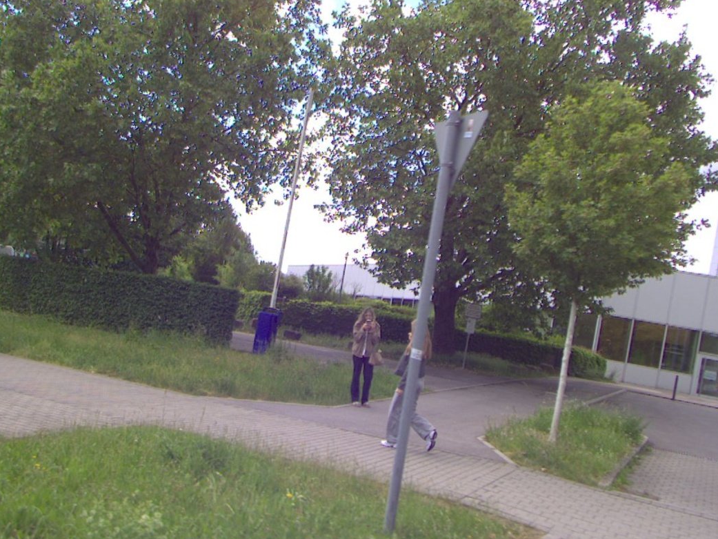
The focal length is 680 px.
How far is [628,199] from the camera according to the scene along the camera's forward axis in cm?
977

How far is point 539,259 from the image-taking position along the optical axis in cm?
1088

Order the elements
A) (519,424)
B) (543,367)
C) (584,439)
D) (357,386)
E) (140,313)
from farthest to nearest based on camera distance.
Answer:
(543,367) > (140,313) > (357,386) > (519,424) > (584,439)

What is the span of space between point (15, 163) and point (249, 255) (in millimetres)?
17518

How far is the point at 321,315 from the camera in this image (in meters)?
30.3

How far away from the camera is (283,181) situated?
91.4 ft

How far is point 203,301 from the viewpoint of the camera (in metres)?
17.5

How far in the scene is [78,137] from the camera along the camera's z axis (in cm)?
1770

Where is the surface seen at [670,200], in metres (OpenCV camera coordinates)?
(4.16, -0.87, 9.60)

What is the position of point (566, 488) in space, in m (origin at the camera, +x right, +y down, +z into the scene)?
(2.31, 2.35, 7.61)

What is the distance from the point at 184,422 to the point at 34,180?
12569 mm

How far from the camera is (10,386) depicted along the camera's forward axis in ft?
29.5

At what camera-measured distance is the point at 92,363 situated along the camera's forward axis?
1223 centimetres

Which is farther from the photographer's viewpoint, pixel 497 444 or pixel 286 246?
pixel 286 246

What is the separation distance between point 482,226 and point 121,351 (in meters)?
12.1

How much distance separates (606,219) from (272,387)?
5.84m

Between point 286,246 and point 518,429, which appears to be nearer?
point 518,429

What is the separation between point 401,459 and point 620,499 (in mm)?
2408

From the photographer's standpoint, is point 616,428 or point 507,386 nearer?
point 616,428

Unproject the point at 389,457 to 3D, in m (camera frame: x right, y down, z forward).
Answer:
(0.34, 2.09, 7.77)

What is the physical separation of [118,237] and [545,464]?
17795 millimetres

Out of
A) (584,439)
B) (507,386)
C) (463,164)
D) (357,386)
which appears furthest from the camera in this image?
(507,386)

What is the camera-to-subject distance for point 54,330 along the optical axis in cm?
1635
